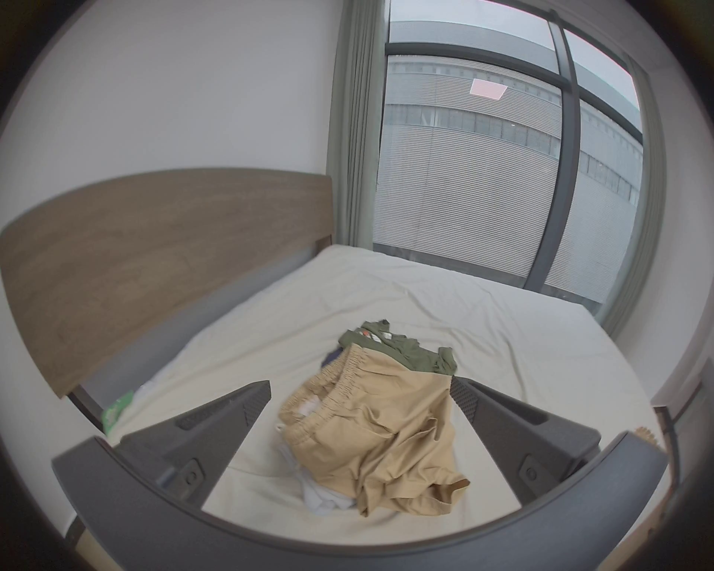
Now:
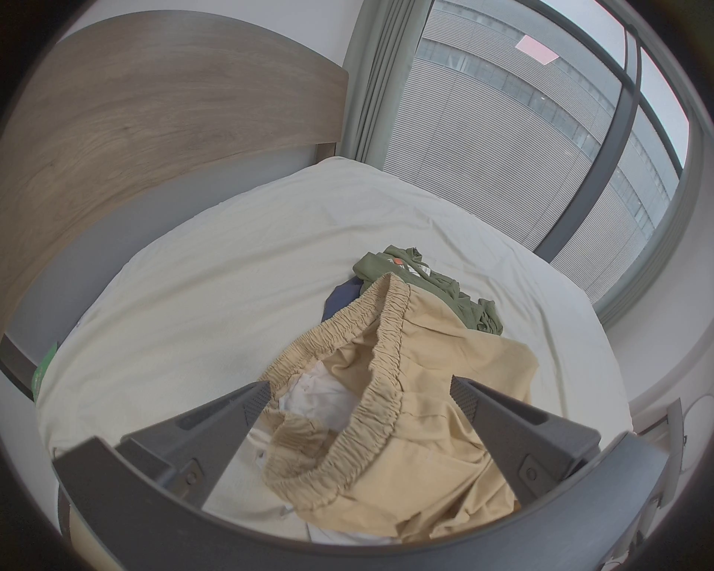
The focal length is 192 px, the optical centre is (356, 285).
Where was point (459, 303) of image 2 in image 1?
[407, 355]
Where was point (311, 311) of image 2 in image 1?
[313, 368]
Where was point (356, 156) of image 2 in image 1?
[349, 238]
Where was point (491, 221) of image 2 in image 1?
[476, 268]
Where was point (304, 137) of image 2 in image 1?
[304, 238]
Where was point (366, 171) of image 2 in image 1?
[356, 255]
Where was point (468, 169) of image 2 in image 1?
[444, 229]
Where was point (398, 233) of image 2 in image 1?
[377, 307]
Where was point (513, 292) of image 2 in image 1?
[478, 335]
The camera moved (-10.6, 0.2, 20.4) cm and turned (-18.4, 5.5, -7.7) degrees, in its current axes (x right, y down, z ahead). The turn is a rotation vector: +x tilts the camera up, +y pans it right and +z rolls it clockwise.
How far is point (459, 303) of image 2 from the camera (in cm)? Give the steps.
Match in image 1: (407, 355)
Lens distortion: too large to triangulate
Depth by eye ≈ 30.1 cm
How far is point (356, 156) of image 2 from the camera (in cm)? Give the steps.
Match in image 1: (349, 238)
Lens distortion: too large to triangulate
Depth by eye ≈ 100.9 cm
